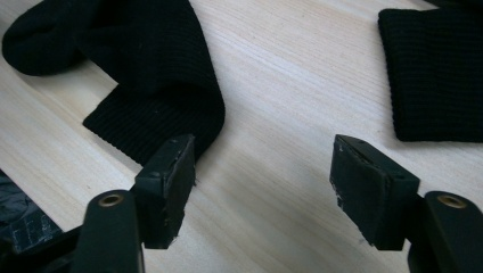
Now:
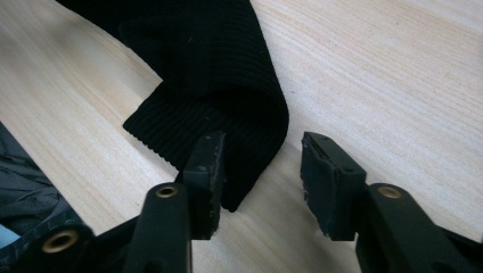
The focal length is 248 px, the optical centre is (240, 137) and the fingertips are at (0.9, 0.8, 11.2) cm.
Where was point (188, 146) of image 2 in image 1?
[138, 135]
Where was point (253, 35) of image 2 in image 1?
[192, 39]
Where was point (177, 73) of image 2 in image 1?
[128, 75]
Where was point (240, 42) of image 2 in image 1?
[181, 45]
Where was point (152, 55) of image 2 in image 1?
[104, 60]
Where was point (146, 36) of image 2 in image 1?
[99, 44]
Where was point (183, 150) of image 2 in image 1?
[133, 139]
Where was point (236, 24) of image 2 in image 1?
[178, 30]
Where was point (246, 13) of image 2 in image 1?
[188, 20]
